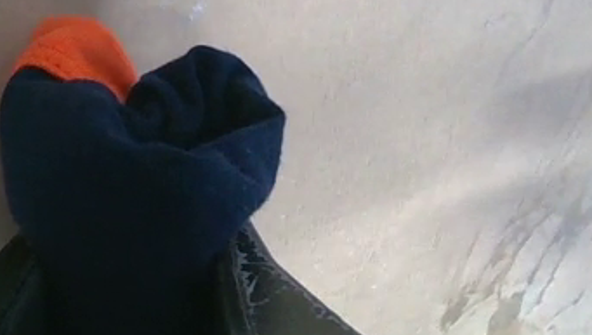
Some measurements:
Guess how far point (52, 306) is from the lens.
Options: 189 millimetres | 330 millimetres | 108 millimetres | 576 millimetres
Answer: 108 millimetres
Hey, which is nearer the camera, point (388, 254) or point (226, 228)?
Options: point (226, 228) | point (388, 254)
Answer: point (226, 228)
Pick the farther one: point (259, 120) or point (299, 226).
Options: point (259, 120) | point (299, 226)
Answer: point (299, 226)
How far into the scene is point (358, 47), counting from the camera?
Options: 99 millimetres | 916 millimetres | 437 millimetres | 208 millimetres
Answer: 208 millimetres
